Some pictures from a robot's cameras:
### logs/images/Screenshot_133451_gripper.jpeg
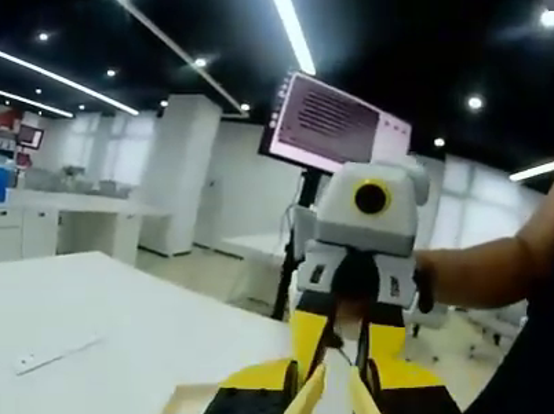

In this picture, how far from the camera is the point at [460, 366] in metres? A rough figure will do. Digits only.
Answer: 2.0
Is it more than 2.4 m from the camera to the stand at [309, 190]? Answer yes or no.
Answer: no
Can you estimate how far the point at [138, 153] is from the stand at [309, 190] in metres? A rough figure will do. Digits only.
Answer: 5.0
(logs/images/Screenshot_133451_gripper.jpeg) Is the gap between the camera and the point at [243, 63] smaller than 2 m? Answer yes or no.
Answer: no
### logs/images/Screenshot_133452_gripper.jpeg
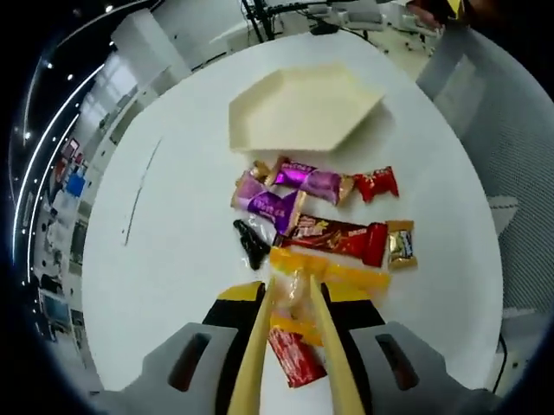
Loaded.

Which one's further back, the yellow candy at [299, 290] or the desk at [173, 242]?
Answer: desk
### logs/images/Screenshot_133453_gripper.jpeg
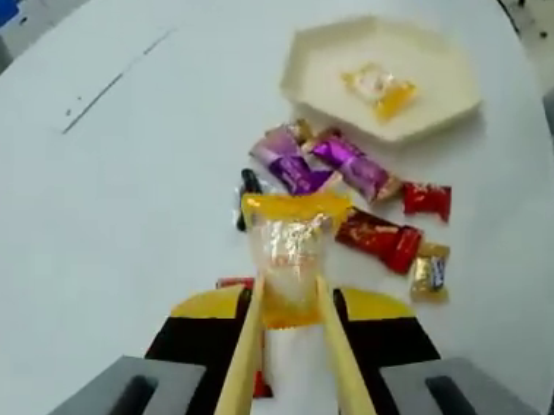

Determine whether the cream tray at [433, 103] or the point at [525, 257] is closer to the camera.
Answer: point at [525, 257]
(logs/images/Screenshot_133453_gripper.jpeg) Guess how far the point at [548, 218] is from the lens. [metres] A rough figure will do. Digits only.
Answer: 0.2
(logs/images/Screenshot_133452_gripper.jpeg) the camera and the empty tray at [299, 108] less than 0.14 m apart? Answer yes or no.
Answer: no
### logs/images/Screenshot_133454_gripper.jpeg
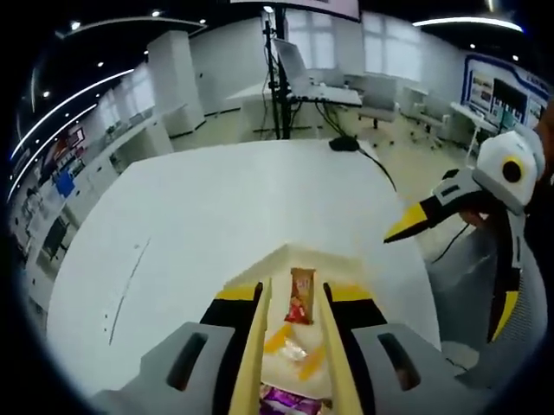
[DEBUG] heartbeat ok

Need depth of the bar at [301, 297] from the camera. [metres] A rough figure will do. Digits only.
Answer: 0.2
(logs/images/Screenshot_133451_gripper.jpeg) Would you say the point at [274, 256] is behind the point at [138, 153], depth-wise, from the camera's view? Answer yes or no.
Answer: no
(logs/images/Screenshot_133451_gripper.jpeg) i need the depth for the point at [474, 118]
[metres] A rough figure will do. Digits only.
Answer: 3.1
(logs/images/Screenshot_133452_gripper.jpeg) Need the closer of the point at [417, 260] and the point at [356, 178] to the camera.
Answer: point at [417, 260]
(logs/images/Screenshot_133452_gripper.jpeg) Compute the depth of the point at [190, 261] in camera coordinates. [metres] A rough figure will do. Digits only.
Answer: 0.2
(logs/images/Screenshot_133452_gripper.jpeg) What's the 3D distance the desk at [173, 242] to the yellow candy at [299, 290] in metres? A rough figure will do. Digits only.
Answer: 0.2
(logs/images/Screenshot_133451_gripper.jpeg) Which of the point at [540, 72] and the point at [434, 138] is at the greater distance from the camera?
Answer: point at [434, 138]
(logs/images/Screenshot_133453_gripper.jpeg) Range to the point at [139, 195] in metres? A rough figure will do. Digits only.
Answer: 0.3
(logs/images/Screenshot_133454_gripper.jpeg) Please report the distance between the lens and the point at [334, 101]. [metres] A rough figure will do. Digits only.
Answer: 0.6
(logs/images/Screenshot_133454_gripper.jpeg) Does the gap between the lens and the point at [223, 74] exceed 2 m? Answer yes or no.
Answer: yes
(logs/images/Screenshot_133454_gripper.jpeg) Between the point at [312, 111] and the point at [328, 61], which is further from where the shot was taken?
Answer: point at [328, 61]
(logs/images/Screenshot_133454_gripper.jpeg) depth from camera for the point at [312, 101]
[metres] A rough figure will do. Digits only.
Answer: 0.6
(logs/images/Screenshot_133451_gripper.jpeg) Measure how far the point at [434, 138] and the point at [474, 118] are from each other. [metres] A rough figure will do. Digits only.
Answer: 1.0
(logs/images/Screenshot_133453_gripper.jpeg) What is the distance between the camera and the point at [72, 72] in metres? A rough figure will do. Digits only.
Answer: 0.4
